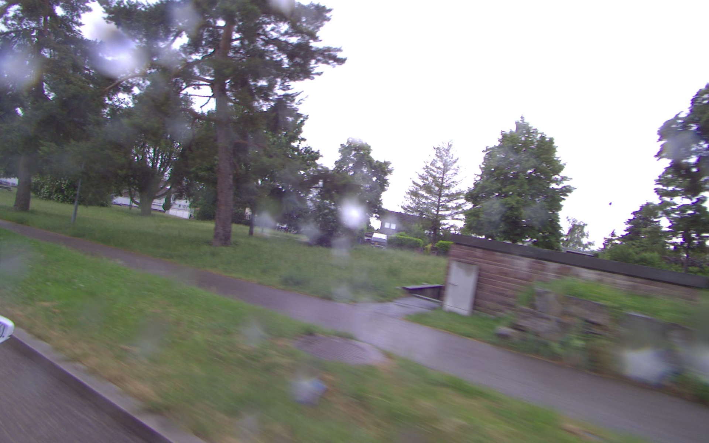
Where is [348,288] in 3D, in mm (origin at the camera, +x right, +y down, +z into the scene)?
(-189, 1305, 8713)

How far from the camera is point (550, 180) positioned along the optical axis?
22741 millimetres

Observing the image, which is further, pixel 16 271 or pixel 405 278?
pixel 405 278

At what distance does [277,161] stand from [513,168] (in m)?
17.1

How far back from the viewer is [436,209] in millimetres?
47662

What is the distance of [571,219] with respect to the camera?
58.0 m

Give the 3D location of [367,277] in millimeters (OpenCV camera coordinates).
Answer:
(332, 1325, 10959)

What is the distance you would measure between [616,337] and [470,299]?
318 centimetres

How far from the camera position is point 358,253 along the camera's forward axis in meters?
22.2

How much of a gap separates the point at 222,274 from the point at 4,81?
16.4 m

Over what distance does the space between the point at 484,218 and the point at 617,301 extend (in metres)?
18.5

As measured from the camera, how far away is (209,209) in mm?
46210

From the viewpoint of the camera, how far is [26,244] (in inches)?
347

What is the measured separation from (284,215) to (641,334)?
4687 cm

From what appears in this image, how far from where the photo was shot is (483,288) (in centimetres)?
824

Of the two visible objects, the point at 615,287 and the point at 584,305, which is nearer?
the point at 584,305

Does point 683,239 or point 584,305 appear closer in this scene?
point 584,305

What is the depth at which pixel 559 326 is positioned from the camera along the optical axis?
550 cm

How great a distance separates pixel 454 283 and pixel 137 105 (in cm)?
946

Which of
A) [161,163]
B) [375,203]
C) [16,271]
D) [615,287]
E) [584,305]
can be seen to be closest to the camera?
[584,305]

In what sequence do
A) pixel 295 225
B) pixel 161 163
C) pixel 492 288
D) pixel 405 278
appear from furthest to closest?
pixel 295 225 → pixel 161 163 → pixel 405 278 → pixel 492 288

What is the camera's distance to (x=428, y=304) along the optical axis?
9183 mm

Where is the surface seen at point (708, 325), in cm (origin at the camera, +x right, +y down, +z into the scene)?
(487, 126, 504)
